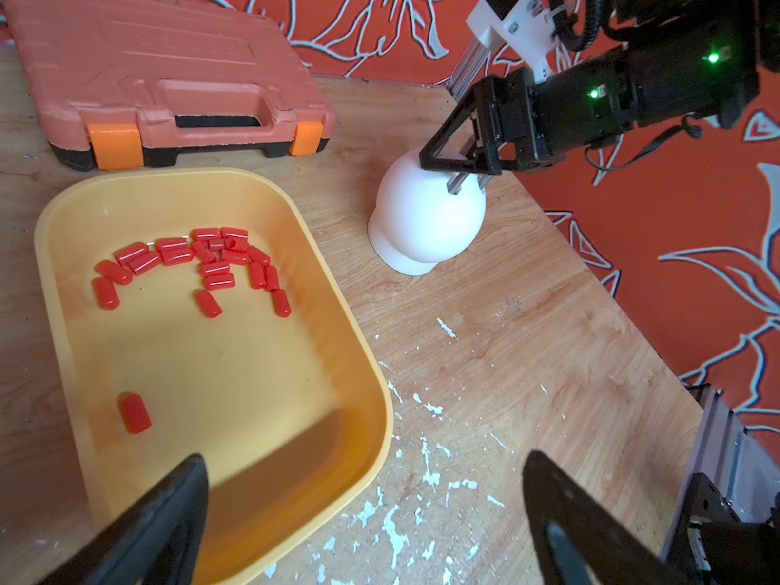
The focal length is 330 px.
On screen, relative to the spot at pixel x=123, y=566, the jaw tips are higher.
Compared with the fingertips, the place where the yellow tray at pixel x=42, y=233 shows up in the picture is higher.
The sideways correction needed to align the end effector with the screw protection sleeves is 127 mm to the left.
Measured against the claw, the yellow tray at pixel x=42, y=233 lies left.
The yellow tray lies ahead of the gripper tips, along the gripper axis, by 122 mm.
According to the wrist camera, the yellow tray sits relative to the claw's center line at 26 mm up.
